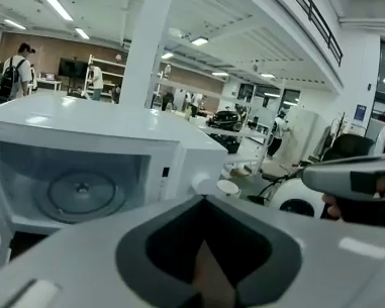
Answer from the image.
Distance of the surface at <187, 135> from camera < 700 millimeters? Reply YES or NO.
YES
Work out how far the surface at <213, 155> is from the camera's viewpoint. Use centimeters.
Around 28 centimeters
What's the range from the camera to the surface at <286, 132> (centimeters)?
Around 454 centimeters
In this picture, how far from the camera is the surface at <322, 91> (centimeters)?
Around 362 centimeters
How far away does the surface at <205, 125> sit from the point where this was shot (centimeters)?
Around 182 centimeters
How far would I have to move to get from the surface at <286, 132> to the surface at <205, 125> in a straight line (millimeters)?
Around 4042 millimeters
